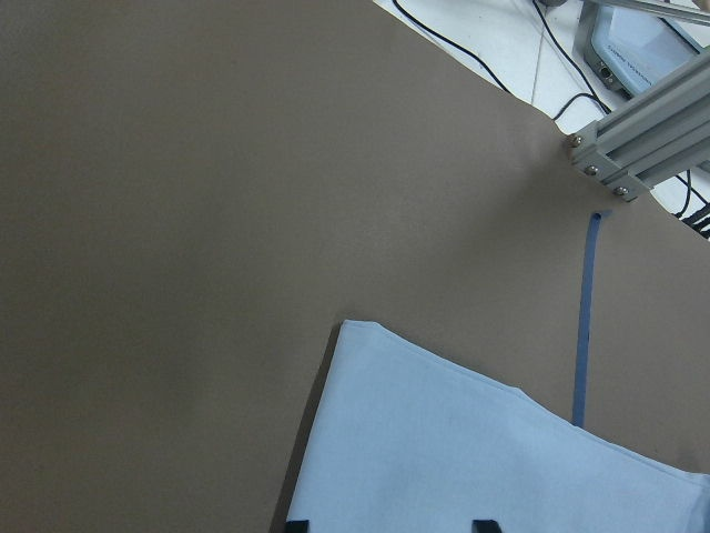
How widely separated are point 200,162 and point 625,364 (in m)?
0.309

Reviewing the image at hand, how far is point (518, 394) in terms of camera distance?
12.05 inches

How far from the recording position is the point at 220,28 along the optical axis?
0.970 ft

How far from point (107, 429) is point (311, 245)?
12.8cm

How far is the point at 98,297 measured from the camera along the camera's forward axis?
0.219 metres

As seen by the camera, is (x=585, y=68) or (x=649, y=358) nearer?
(x=649, y=358)

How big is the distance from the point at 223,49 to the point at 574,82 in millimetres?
520

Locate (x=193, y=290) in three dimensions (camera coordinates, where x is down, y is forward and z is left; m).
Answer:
(0.010, 0.239, 0.075)

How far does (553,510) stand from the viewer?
0.952 ft

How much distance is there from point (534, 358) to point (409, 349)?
9.2cm

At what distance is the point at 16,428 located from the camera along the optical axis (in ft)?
0.627

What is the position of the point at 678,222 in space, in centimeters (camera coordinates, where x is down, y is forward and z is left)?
(-4.2, 45.5, -28.5)

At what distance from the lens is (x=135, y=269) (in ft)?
0.755

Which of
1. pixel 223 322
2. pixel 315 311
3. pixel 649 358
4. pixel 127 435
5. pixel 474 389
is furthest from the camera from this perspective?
pixel 649 358

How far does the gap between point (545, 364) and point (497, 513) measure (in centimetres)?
9.7

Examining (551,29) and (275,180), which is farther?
(551,29)

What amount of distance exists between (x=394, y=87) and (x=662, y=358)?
278 mm

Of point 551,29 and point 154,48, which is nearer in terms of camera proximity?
point 154,48

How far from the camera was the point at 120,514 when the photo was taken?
197 millimetres

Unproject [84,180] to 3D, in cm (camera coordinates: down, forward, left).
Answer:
(-4.0, 23.3, 12.2)

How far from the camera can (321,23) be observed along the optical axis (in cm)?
33.4

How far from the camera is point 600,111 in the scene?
2.174ft

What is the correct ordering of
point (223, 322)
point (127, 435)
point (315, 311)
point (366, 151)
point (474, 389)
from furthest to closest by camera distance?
1. point (366, 151)
2. point (474, 389)
3. point (315, 311)
4. point (223, 322)
5. point (127, 435)
